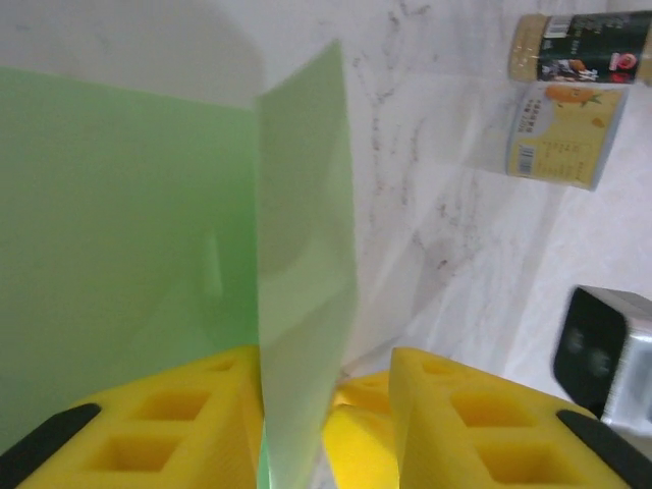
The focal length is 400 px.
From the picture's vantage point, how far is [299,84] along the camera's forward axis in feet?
0.327

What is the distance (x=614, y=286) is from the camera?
58.4 centimetres

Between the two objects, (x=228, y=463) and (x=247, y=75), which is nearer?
(x=228, y=463)

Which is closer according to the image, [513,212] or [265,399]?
[265,399]

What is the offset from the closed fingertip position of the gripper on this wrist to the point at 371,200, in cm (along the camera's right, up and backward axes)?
(1.7, 4.6, -5.8)

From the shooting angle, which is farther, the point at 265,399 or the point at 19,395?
the point at 265,399

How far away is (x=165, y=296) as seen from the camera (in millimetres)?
89

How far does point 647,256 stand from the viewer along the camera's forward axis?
0.568m

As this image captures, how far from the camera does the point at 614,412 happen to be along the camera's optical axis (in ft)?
0.438

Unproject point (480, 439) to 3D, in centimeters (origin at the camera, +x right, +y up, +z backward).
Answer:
(2.2, -2.8, -5.7)

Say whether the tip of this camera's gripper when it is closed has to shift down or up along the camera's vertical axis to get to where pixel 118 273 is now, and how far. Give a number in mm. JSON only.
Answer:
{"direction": "up", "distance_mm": 24}

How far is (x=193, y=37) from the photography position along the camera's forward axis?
0.077m

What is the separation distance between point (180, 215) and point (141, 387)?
0.035m

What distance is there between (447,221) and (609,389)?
0.120 m

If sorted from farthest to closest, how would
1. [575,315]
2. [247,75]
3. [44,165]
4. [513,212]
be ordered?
1. [513,212]
2. [575,315]
3. [247,75]
4. [44,165]

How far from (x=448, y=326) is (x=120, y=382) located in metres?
0.269

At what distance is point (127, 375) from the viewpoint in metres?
0.087

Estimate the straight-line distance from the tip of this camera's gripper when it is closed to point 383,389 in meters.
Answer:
0.075

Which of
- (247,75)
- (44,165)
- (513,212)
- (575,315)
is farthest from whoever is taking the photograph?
(513,212)

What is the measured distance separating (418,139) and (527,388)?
0.404 ft

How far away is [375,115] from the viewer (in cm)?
13.8

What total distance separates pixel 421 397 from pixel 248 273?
0.058 m

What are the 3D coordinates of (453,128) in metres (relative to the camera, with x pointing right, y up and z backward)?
(0.065, 0.058, -0.201)

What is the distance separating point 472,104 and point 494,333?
15.81 inches

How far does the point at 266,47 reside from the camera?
92 mm

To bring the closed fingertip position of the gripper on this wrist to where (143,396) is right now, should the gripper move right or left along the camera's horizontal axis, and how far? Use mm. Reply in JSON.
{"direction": "left", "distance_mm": 32}

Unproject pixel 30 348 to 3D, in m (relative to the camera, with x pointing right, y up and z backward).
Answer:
(-0.052, -0.019, -0.069)
